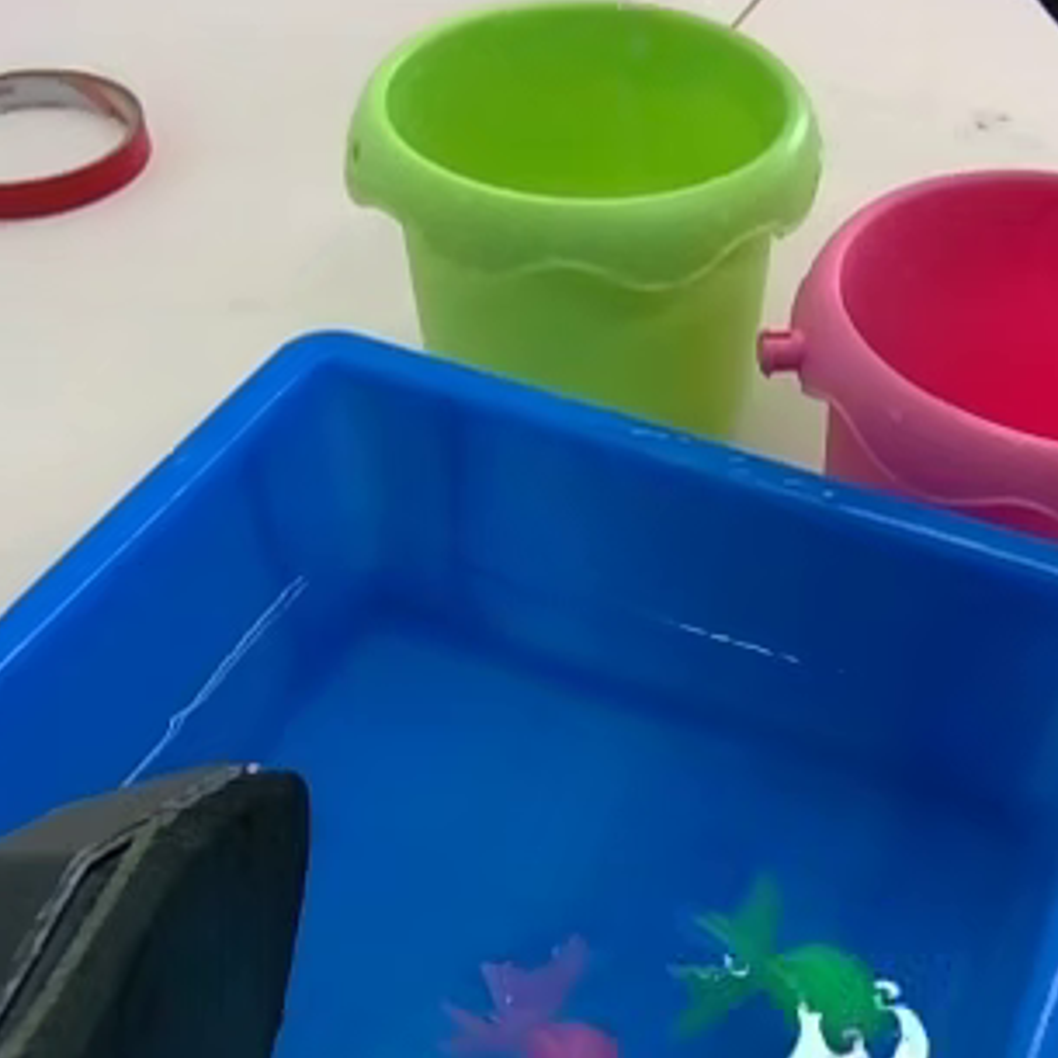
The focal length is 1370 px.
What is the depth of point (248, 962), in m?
0.08
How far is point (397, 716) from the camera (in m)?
0.30
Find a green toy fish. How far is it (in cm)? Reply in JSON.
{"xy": [816, 976], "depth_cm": 26.1}
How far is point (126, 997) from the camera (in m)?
0.07
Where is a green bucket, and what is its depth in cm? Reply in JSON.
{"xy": [594, 168], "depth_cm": 36.8}
